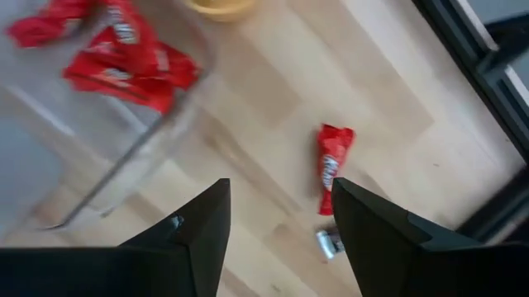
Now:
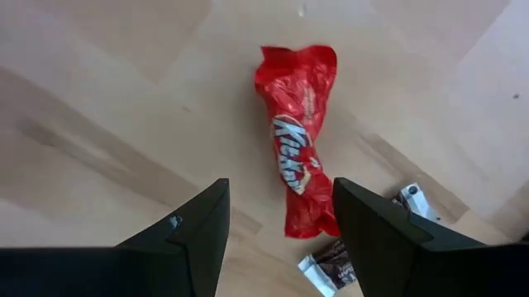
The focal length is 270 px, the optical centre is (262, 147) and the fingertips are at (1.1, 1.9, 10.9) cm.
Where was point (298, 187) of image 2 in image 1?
[329, 187]
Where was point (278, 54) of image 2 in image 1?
[329, 128]
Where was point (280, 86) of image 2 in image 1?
[328, 142]
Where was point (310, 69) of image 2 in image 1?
[343, 137]
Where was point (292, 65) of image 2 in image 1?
[335, 134]
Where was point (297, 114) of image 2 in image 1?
[335, 155]
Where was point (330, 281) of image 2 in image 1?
[332, 248]
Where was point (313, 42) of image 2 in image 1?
[345, 126]
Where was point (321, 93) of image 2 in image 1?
[346, 148]
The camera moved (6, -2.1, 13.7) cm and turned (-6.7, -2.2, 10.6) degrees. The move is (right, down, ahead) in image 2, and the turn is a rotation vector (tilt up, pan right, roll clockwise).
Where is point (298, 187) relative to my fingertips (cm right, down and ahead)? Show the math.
Match in image 1: (329, 187)
Lens distortion: small
Without the rotation = (329, 187) rotated by (6.7, 2.2, -10.6) degrees = (343, 142)
Shift in x = 343 − 298 = 45 px
Pixels from centre = 343 − 262 = 81 px
Depth = (focal length × move right − pixels from centre × move ahead) ÷ shift = (270 × 6 − 81 × 13.7) ÷ 45 = (1620 − 1109.7) ÷ 45 = 510.3 ÷ 45 = 11.3 cm
Right of the camera = (x − centre x) × depth ÷ focal length = (298 − 262) × 11.3 ÷ 270 = 1.5 cm
Down from the camera = (y − centre y) × depth ÷ focal length = (187 − 147) × 11.3 ÷ 270 = 1.7 cm
Offset = (right, down, depth) − fingertips = (1.5, 1.7, 11.3) − (1.1, 1.9, 10.9) = (0.4, -0.2, 0.4) cm
Would the fingertips close on that exact spot? yes
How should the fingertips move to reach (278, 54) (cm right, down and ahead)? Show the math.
Match in image 1: (329, 128)
Lens distortion: small
Without the rotation = (329, 128) rotated by (6.7, 2.2, -10.6) degrees = (334, 82)
Shift in x = 334 − 278 = 56 px
Pixels from centre = 334 − 262 = 72 px
Depth = (focal length × move right − pixels from centre × move ahead) ÷ shift = (270 × 6 − 72 × 13.7) ÷ 56 = (1620 − 986.4) ÷ 56 = 633.6 ÷ 56 = 11.3 cm
Right of the camera = (x − centre x) × depth ÷ focal length = (278 − 262) × 11.3 ÷ 270 = 0.7 cm
Down from the camera = (y − centre y) × depth ÷ focal length = (54 − 147) × 11.3 ÷ 270 = -3.9 cm
Offset = (right, down, depth) − fingertips = (0.7, -3.9, 11.3) − (1.1, 1.9, 10.9) = (-0.4, -5.8, 0.4) cm
Would the fingertips close on that exact spot? no
